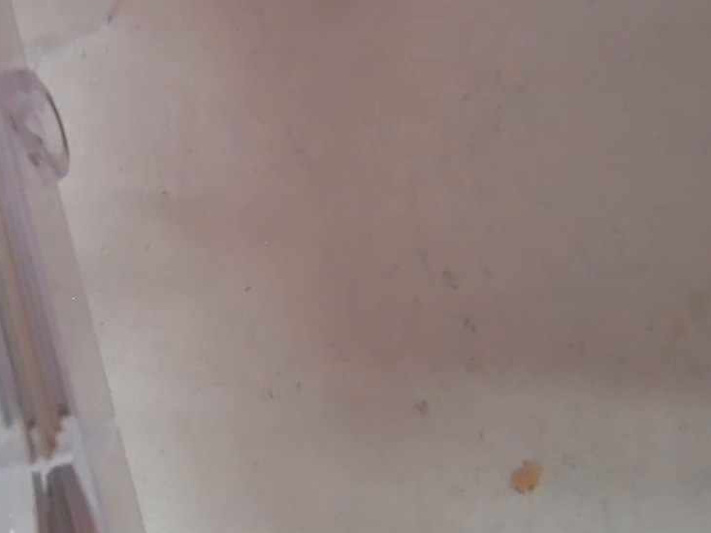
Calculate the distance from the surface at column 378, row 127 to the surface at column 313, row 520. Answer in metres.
Around 0.10 metres, point to point.
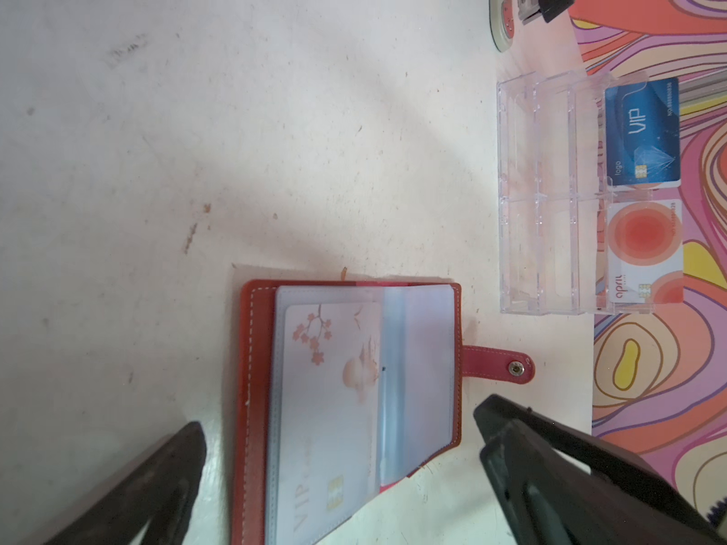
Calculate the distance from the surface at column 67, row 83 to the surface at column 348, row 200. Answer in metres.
Around 0.10 metres, point to point.
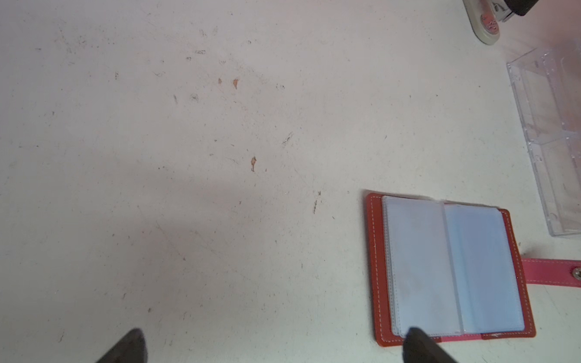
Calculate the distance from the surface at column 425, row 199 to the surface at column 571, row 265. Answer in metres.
Around 0.14 metres, point to point.
